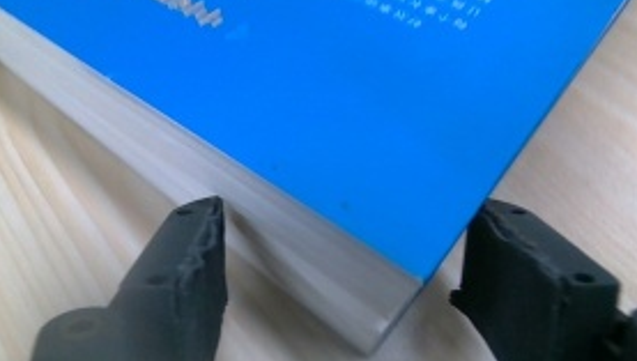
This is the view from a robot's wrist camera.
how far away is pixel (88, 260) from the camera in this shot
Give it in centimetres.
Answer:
11.8
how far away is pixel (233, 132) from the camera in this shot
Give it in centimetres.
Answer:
7.8
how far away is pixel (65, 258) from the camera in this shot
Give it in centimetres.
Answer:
11.8
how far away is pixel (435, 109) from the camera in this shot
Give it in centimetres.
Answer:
7.8
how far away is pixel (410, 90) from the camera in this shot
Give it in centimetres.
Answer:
8.0
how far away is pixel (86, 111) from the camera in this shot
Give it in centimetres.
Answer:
12.3
